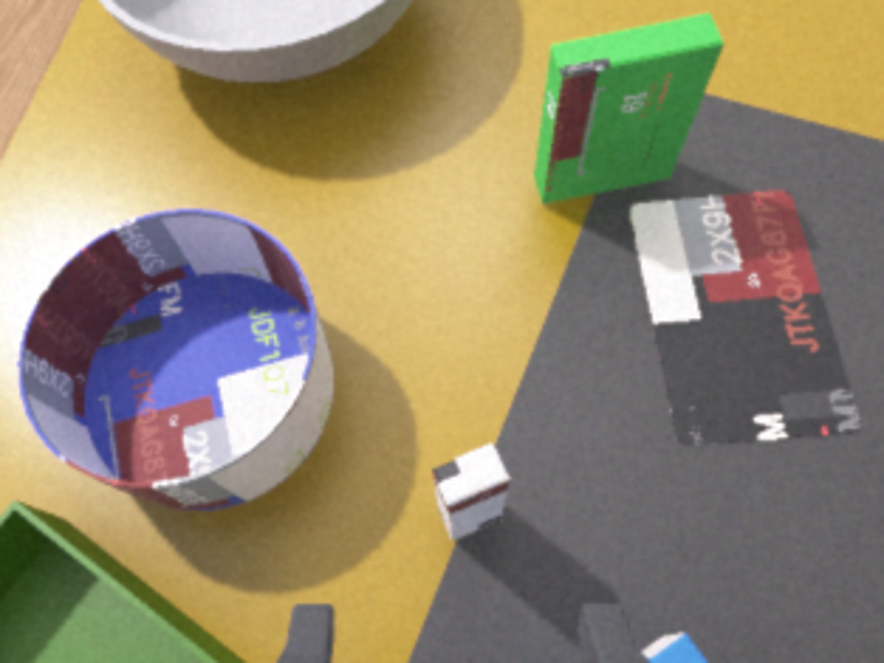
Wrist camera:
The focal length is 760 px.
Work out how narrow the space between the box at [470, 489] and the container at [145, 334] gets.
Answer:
approx. 4.3 centimeters
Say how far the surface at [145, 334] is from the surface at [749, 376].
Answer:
approx. 19.3 centimeters
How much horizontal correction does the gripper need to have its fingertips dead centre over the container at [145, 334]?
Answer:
approx. 11.0 centimeters
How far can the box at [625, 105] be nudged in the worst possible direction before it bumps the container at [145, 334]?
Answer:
approx. 8.6 centimeters
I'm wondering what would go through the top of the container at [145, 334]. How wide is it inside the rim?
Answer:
approx. 8.2 centimeters
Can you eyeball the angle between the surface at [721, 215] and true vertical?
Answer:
approx. 90 degrees
